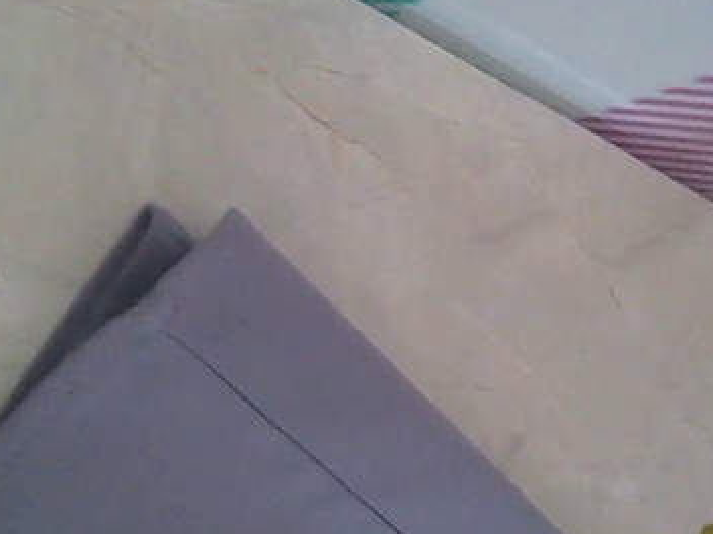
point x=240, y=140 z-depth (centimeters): 22.7
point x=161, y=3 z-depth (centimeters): 21.7
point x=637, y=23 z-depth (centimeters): 24.8
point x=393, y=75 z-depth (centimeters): 25.7
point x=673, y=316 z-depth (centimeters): 32.0
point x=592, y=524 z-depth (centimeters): 28.9
